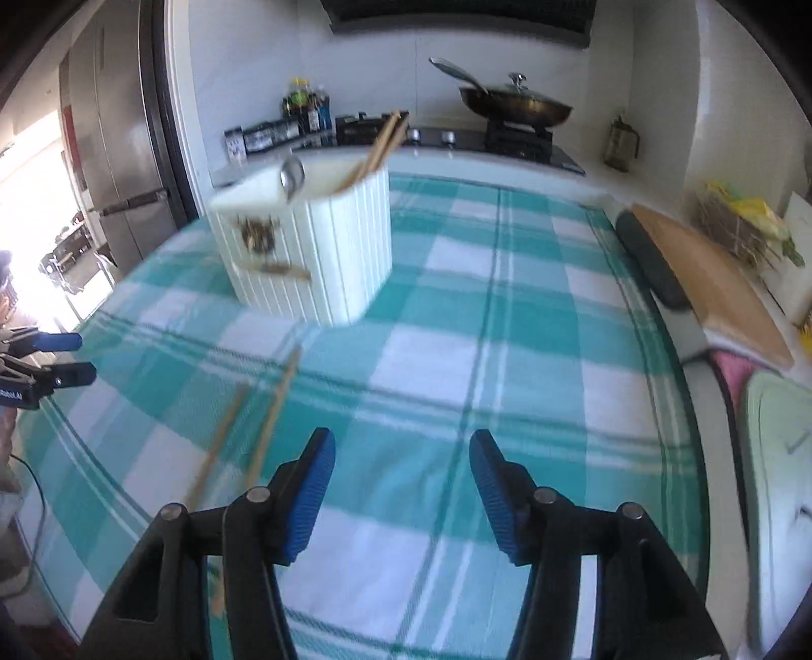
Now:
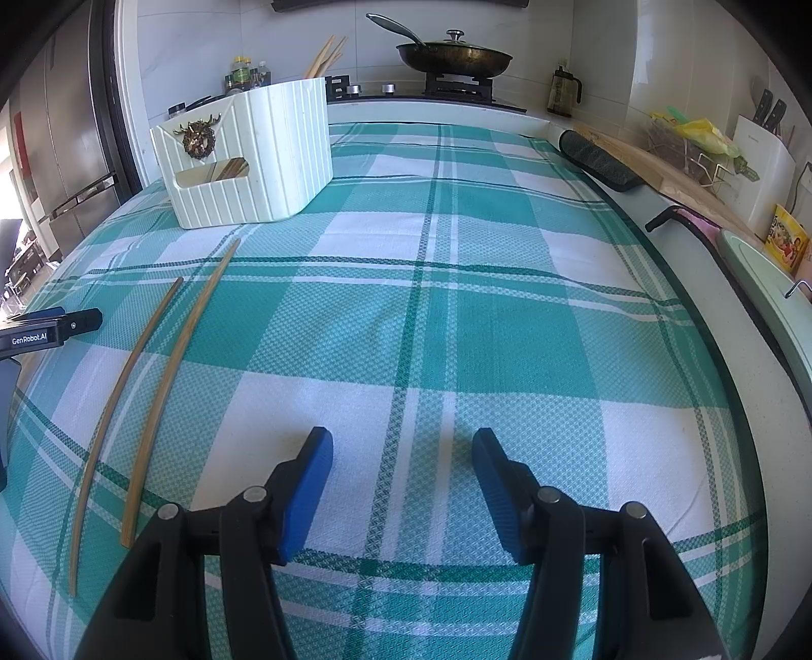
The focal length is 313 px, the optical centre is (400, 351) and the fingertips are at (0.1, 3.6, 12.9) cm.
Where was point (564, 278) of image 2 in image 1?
[589, 432]
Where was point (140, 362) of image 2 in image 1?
[216, 468]
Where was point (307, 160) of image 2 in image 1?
[368, 264]
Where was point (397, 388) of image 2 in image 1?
[432, 538]
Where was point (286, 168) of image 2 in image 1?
[348, 280]
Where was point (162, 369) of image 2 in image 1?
[240, 483]
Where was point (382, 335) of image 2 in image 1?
[427, 488]
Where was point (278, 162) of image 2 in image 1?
[341, 274]
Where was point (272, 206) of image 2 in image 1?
[334, 315]
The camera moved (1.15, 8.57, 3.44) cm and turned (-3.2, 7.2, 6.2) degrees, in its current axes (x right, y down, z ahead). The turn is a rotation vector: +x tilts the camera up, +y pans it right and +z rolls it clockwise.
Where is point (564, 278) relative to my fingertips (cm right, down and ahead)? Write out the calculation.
In image 1: (589, 432)
Lens distortion: too large to triangulate
Depth ~ 19.1 cm
Right of the camera ~ 11.4 cm
Down from the camera ~ -5.0 cm
From the fingertips = (right, down, depth) - fingertips = (11.4, -5.0, 19.1) - (0.1, 3.6, 12.9) = (11.3, -8.6, 6.2) cm
Between the fingers? no
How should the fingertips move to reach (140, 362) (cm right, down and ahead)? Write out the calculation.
In image 1: (216, 468)
Lens distortion: too large to triangulate
Depth ~ 14.5 cm
Right of the camera ~ -16.3 cm
Down from the camera ~ 0.7 cm
From the fingertips = (right, down, depth) - fingertips = (-16.3, 0.7, 14.5) - (0.1, 3.6, 12.9) = (-16.4, -2.9, 1.6) cm
Between the fingers? no
